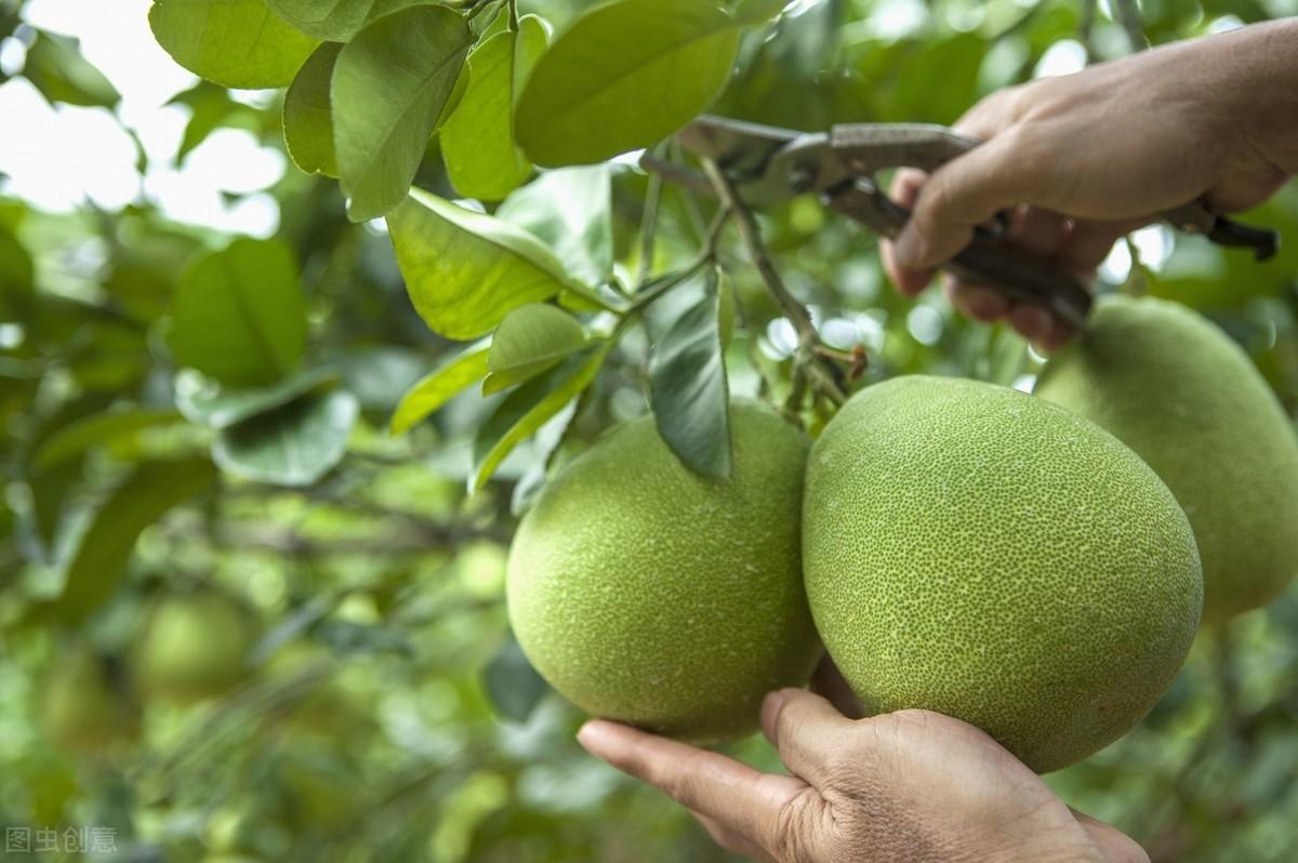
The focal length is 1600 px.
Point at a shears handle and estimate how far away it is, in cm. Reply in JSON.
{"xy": [978, 257], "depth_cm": 59.1}
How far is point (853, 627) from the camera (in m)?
0.464
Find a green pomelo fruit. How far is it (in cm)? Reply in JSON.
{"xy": [997, 563], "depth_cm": 44.5}
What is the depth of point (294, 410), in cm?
63.2
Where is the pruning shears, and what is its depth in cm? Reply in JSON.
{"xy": [874, 209], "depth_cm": 58.2}
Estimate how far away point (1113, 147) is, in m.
0.524
